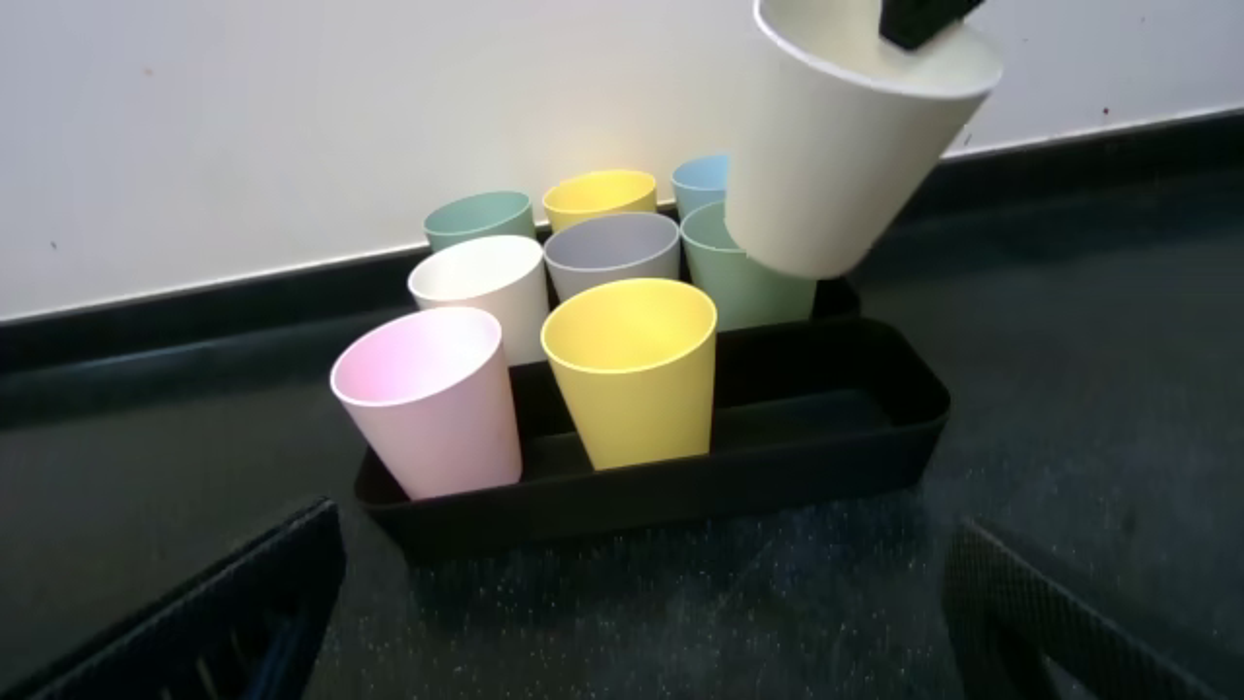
[request] width of the pink cup located at [420, 376]?
[A] 39 mm [B] 68 mm
[reply] [B] 68 mm
[request] Quick check: width of the yellow cup located at [628, 337]?
[A] 110 mm [B] 67 mm [C] 41 mm [D] 25 mm
[reply] [B] 67 mm
[request] How far into the scene is the black tray located at [830, 401], counting from the camera?
[A] 344 mm [B] 235 mm [C] 161 mm [D] 111 mm
[reply] [A] 344 mm
[request] How far from the camera would you say the yellow cup located at [628, 337] is?
[A] 72 mm [B] 151 mm [C] 317 mm [D] 666 mm
[reply] [C] 317 mm
[request] From the black tray located at [830, 401], how far is the pink cup located at [420, 376]?
[A] 101 mm [B] 218 mm [C] 1023 mm [D] 472 mm
[reply] [B] 218 mm
